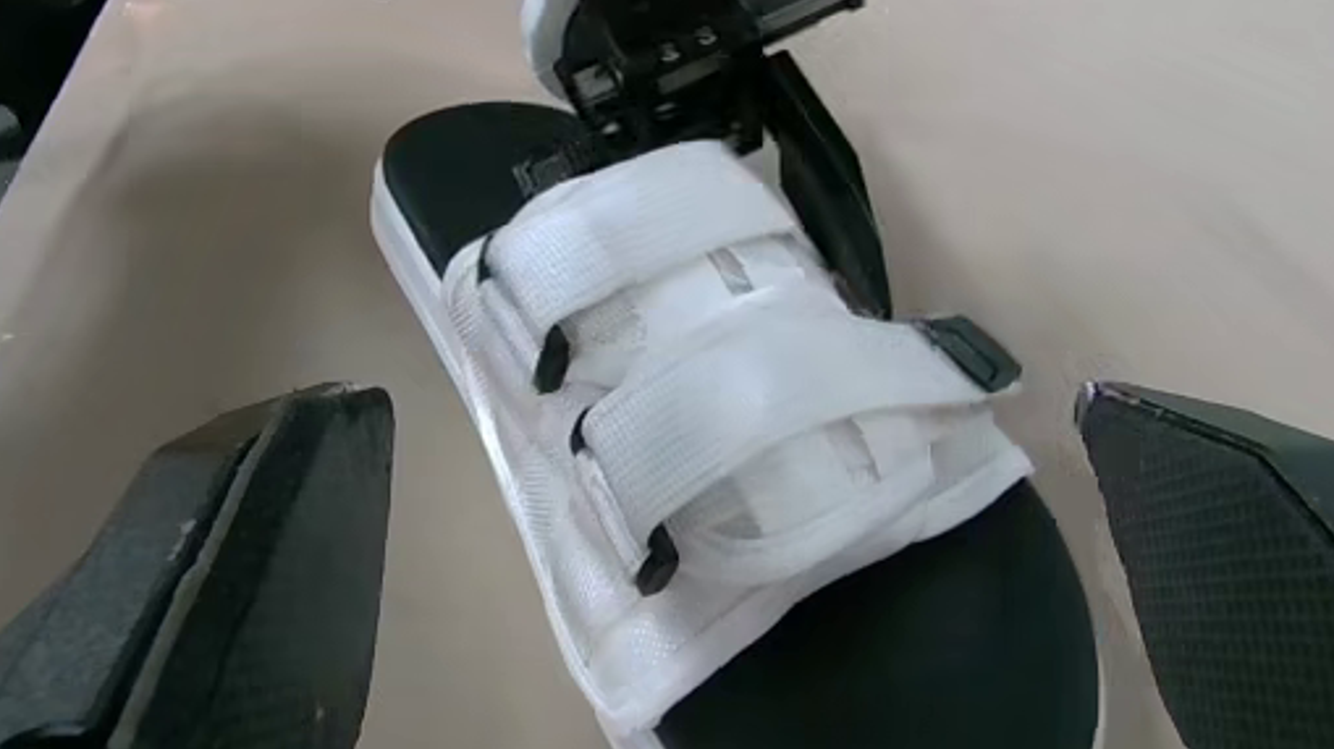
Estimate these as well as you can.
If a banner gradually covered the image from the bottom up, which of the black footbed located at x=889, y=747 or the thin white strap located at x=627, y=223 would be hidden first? the black footbed
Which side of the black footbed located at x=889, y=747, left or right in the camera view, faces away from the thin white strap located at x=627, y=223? right
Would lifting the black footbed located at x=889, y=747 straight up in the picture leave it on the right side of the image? yes
